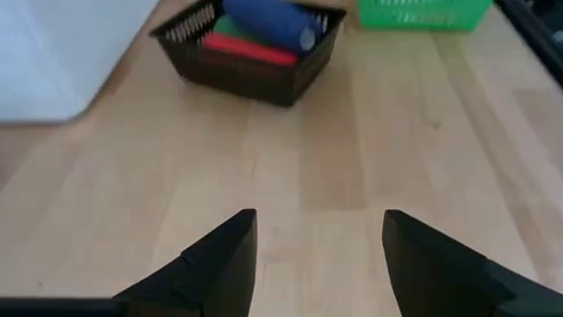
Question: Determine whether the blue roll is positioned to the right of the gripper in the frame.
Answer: No

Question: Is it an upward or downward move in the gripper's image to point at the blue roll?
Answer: Up

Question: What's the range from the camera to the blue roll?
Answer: ~33.2 centimeters

